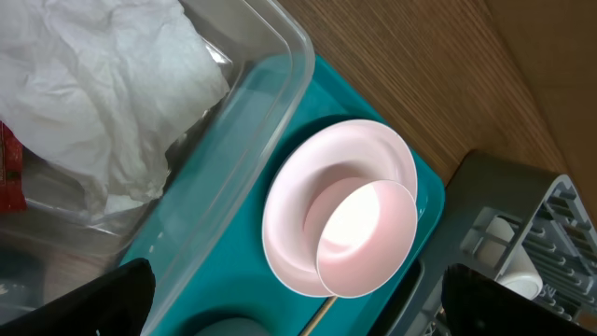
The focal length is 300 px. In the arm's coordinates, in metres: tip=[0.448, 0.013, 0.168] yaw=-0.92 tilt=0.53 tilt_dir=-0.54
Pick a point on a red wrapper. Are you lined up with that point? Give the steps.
Red wrapper: at (15, 150)
Where the gripper would land: (200, 166)
Offset right in the image ≈ -0.103 m
Offset up in the image ≈ 0.021 m
Image right, in the arm's axes = (cos(yaw), sin(yaw)) = (cos(-0.92), sin(-0.92)) = (0.606, -0.796)
Image up, in the arm's axes = (-sin(yaw), cos(yaw)) = (0.796, 0.606)
Move = offset right × image right + offset up × image up = -0.103 × (0.606, -0.796) + 0.021 × (0.796, 0.606) = (-0.046, 0.095) m
Target = tip + move = (0.448, 0.013) + (-0.046, 0.095) = (0.402, 0.108) m
Distance to move = √((-0.046)² + 0.095²) = 0.106 m
Lined up (within 0.02 m)? 0.106 ≥ 0.02, so no
